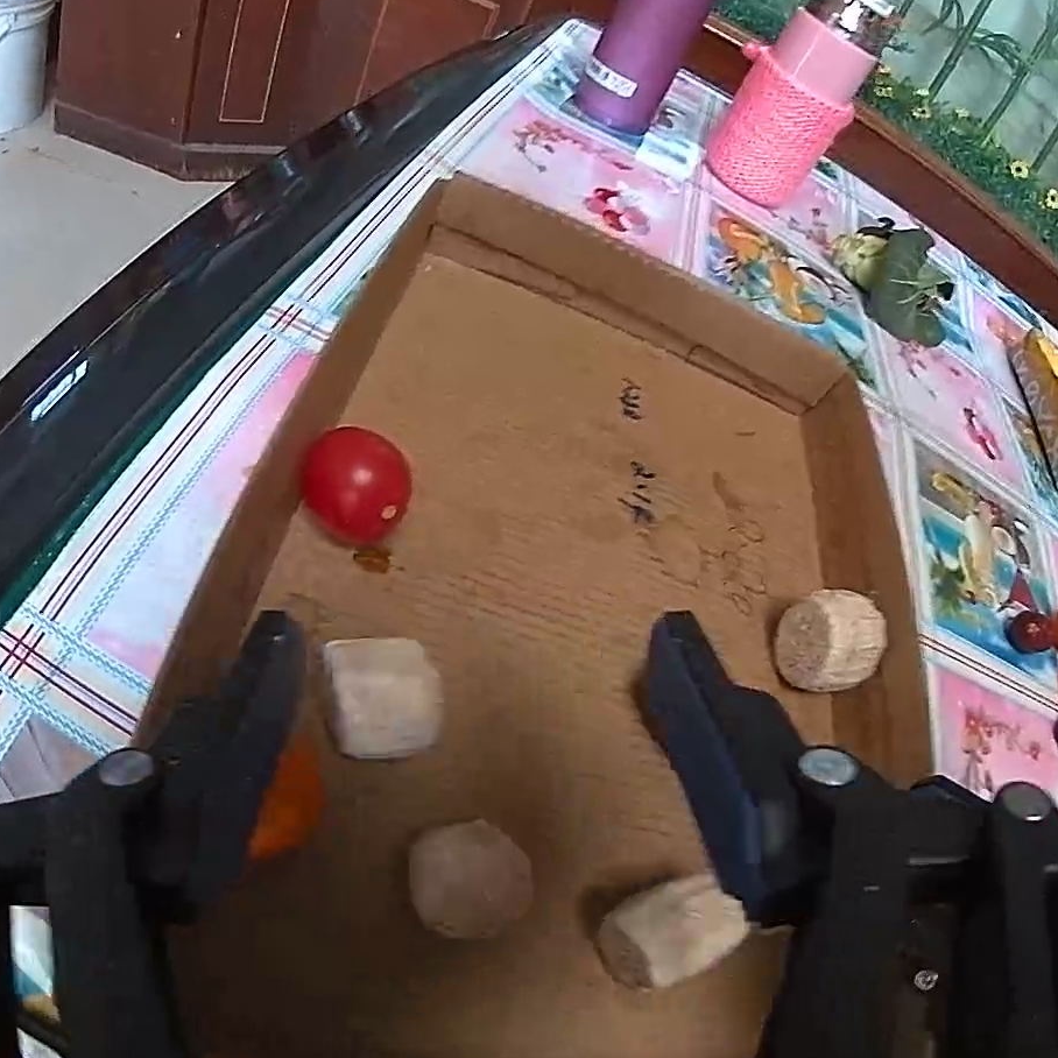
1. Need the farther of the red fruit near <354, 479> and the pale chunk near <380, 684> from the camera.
The red fruit
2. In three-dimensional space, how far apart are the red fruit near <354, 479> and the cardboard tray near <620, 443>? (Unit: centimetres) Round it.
12 cm
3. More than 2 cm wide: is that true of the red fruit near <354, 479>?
Yep
